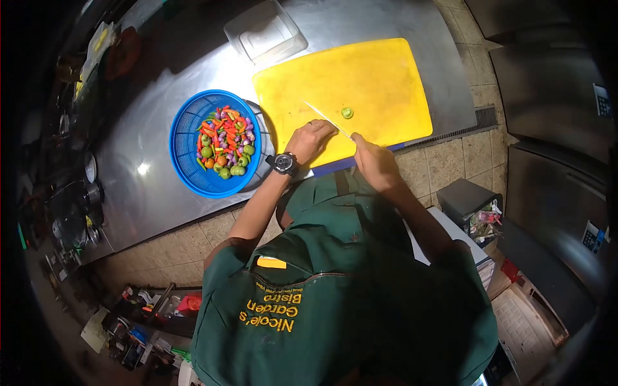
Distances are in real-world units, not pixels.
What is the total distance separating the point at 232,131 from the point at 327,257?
0.418 m

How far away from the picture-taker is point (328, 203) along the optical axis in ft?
1.209

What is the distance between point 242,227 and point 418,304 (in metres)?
0.338

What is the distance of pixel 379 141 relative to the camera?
1.642 ft

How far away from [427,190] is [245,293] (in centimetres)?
152.8

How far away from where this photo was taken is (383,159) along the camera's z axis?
385 mm

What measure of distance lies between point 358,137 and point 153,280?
10.516 feet

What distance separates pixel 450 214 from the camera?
4.081ft

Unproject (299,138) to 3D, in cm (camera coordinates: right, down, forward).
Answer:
(-4.5, -12.0, 42.6)

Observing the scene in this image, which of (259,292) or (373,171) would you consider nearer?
(259,292)

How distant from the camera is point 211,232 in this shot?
1.568 metres

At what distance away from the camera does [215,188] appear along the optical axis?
1.590ft

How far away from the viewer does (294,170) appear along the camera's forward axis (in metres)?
0.442

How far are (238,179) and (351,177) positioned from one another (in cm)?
29.7

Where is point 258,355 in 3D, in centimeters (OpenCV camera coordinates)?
(-6.5, 17.1, 14.7)

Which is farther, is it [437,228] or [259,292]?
[437,228]

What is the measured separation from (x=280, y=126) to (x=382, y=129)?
27.0cm

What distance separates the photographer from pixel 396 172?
1.255 ft

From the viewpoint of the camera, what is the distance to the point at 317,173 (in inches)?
21.20

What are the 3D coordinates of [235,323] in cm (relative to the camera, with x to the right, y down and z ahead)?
(-10.0, 15.5, 18.0)
